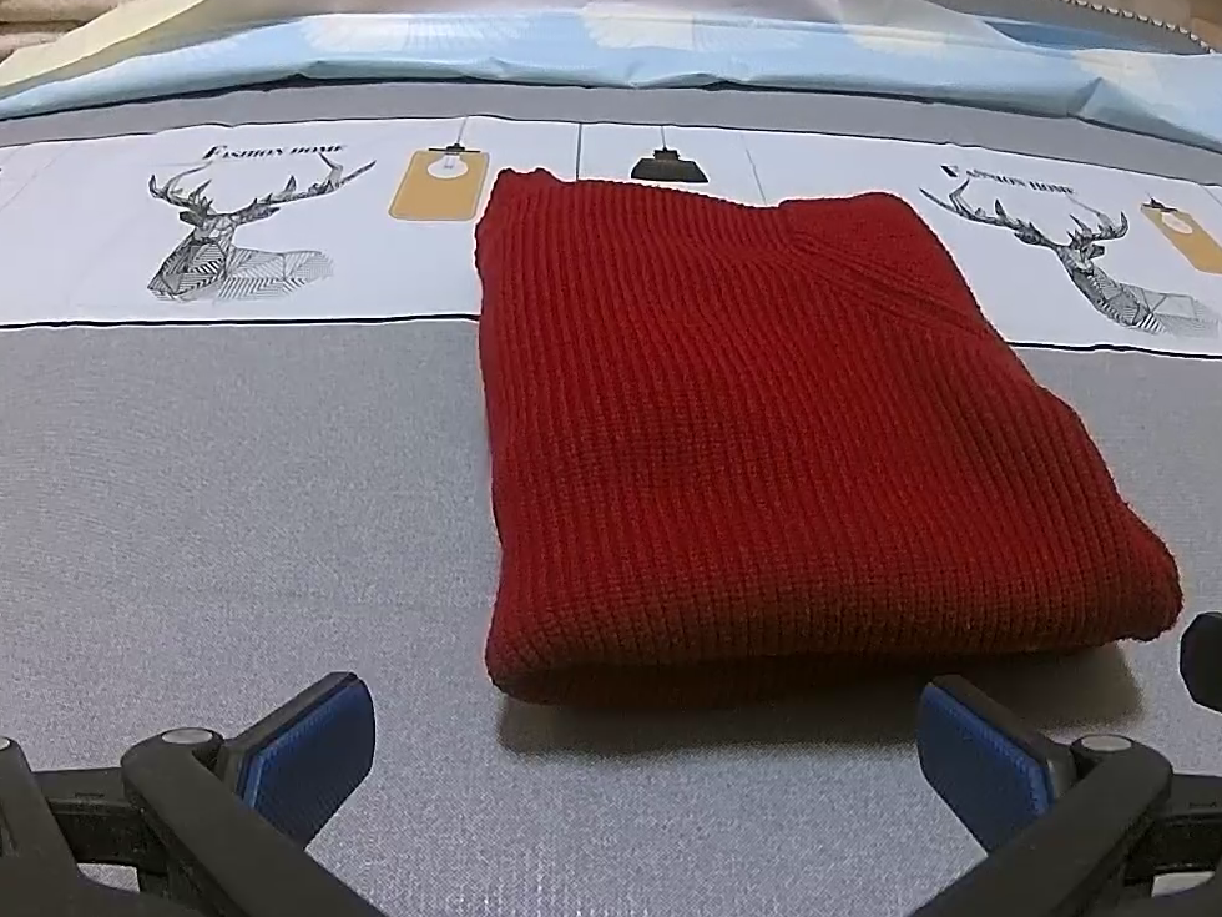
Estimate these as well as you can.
I'm about to grab the red sweater at (763,441). How wide is it? Give it in m. A rough figure will do. Return JSON. -> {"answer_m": 0.22}
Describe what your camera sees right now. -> A folded red ribbed knit garment lies on a grey cloth with a white deer-print band, with the blue-padded fingers of my open gripper in the foreground.
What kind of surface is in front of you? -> It is a flat surface covered in grey fabric, with a white printed band showing deer and hanging lamps.
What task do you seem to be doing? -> I seem to be handling or folding a piece of clothing.
